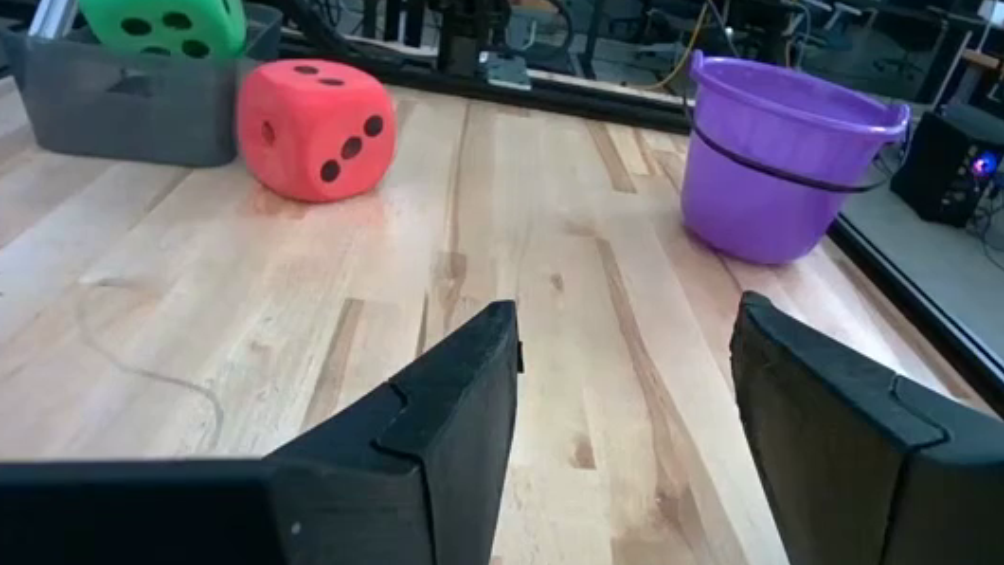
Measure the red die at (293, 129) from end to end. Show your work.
Real size ≈ 10.5 cm
Edges: (237, 129), (394, 129)
Size in pixels = 394 - 237 = 157 px
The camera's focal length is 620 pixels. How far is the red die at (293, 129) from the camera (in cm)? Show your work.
Distance = focal length × real size / size in pixels = 620 × 10.5 / 157 = 41.5 cm
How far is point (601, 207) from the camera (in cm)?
53.5
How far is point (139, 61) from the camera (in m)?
0.395
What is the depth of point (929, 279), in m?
2.562
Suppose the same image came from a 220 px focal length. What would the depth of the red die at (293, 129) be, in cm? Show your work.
Distance = focal length × real size / size in pixels = 220 × 10.5 / 157 = 14.7 cm
